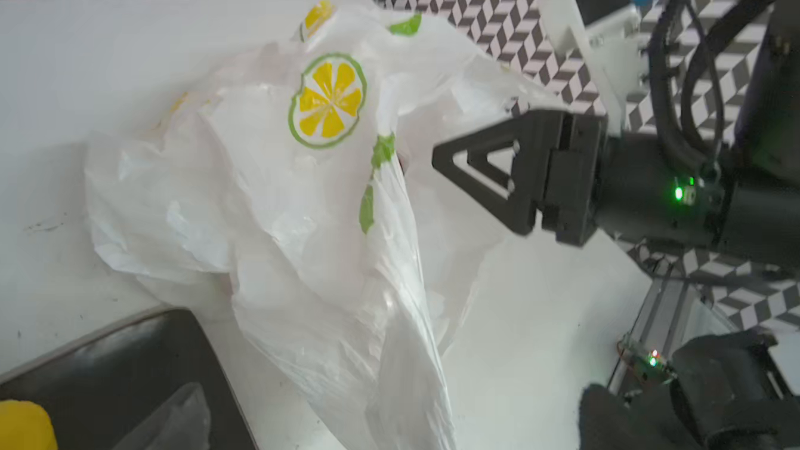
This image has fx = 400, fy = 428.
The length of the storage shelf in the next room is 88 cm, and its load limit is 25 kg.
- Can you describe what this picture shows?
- A crumpled white plastic bag printed with yellow citrus slices and green leaves lies on a white surface, with black robot arm parts on the right and a dark container holding something yellow at the lower left.
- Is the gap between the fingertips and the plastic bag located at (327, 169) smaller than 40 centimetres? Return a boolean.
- true
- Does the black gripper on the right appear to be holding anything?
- It doesn't clearly appear to be holding anything, though its tip is right by the crumpled item in front of it.
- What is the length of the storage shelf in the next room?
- 88 cm
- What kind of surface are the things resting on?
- They are resting on a plain white surface, with a patterned black, grey and white area beyond it.
